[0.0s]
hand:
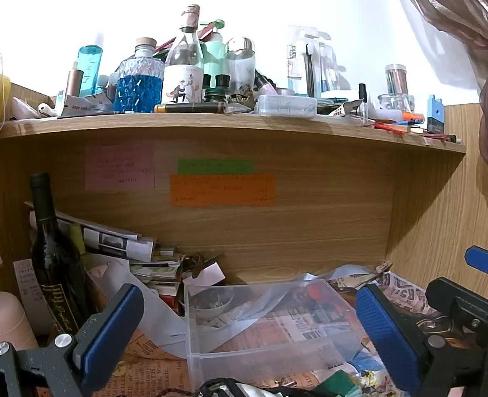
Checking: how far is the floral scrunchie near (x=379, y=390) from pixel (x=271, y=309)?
10.6in
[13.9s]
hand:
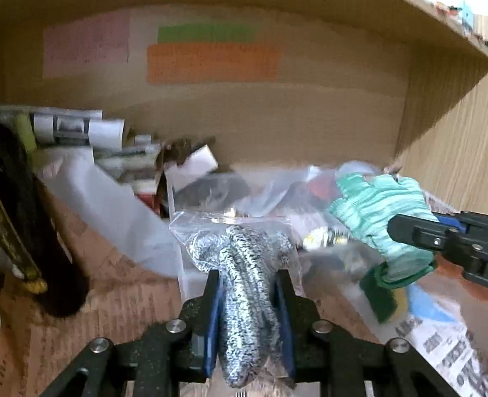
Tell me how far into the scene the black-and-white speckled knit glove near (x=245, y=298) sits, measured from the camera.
4.1in
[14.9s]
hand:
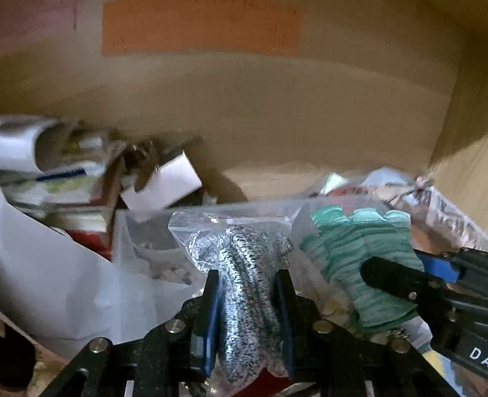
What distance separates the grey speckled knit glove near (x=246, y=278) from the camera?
3.9in
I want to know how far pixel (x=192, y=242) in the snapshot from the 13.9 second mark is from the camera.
5.2in
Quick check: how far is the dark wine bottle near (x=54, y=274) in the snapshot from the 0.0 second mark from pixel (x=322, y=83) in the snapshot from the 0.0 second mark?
21.5in
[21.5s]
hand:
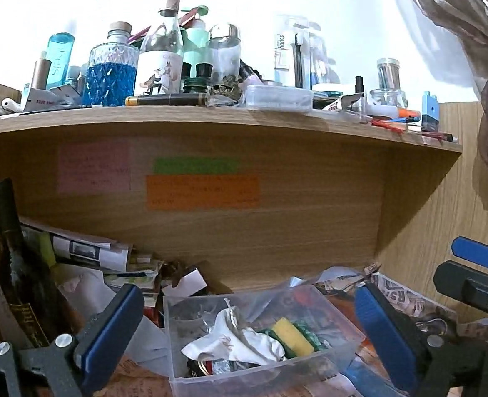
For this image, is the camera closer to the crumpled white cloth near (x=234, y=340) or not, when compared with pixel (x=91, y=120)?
no
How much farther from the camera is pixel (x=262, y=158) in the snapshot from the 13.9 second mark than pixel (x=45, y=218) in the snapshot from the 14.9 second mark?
12.2in
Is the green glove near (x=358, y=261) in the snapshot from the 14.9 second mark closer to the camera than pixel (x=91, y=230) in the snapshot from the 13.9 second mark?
yes
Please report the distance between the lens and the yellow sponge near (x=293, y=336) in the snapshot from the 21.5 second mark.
11.4in
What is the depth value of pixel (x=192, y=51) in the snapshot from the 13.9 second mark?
13.3in
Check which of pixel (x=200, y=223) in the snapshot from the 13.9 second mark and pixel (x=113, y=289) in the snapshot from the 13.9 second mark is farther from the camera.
pixel (x=113, y=289) in the snapshot from the 13.9 second mark
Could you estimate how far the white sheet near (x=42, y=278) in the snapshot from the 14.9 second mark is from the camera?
5.6in
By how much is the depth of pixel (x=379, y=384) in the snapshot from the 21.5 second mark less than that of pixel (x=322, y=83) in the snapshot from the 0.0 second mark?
8.1in
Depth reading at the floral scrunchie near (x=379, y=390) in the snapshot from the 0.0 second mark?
8.9in
